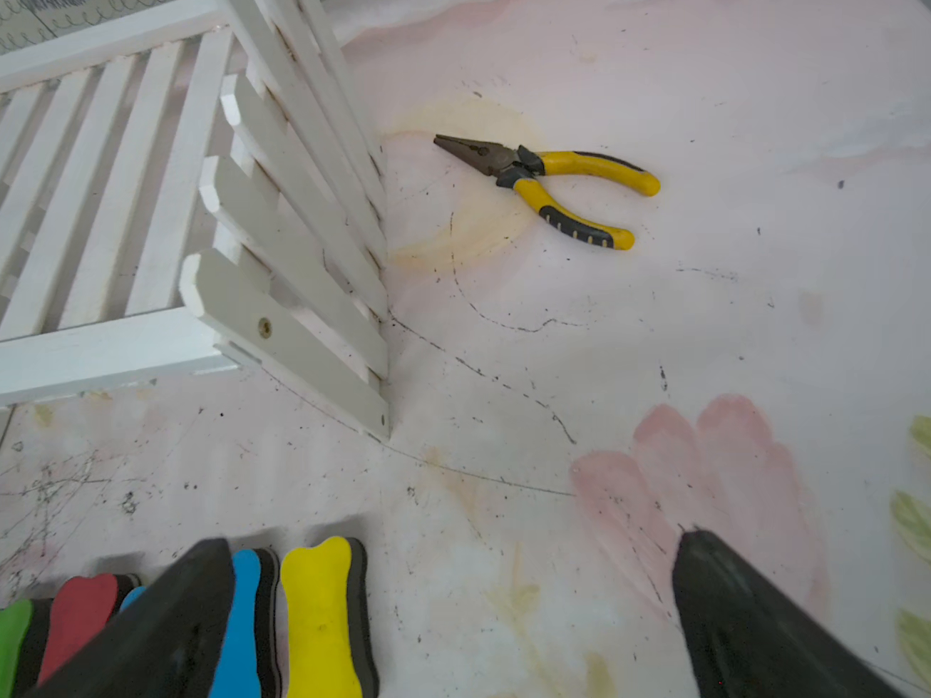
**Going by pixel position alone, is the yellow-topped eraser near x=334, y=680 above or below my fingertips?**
below

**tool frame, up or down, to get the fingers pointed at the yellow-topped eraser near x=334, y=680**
down

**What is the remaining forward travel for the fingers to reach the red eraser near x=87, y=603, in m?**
0.093

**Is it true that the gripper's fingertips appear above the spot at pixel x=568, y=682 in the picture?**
yes

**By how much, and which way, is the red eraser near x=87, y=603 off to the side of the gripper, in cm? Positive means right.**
-19.4

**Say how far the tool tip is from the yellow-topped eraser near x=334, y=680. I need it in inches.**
6.6

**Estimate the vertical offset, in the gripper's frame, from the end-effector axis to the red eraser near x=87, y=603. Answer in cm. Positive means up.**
-16.7

